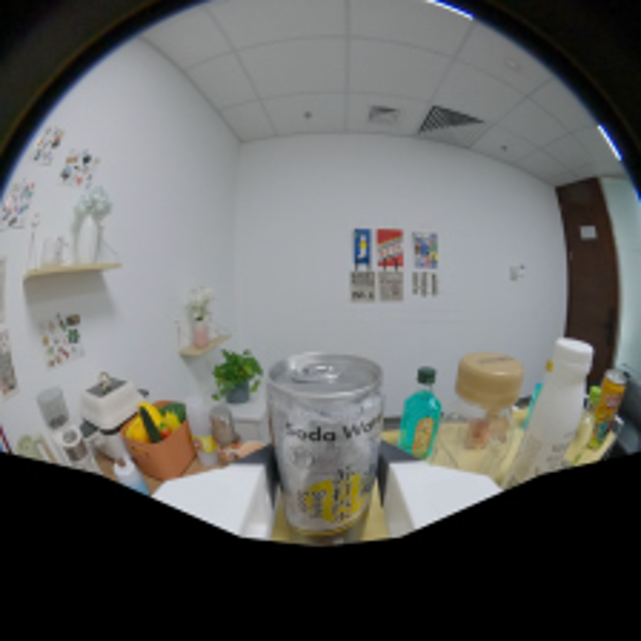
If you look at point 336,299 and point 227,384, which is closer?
point 227,384

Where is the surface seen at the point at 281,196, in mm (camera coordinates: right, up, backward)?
(-309, 1007, -1797)

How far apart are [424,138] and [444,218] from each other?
0.80 m

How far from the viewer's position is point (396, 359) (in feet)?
6.40

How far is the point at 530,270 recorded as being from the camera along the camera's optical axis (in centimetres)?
173.6

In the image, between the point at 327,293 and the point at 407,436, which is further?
the point at 327,293

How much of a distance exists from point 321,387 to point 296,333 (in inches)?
74.27

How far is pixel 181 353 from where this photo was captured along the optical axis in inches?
45.61

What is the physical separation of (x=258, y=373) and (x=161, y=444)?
91.0cm

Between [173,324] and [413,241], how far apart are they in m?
1.74

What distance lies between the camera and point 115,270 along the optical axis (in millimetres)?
691

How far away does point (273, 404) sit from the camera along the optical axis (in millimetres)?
100

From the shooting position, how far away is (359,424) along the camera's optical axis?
0.303 ft

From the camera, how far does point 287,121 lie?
4.823ft

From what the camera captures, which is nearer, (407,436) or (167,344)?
(407,436)

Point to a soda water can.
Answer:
(327, 447)

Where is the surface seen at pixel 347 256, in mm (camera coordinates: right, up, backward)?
(205, 503, -1847)

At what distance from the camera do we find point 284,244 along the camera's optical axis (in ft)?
6.11
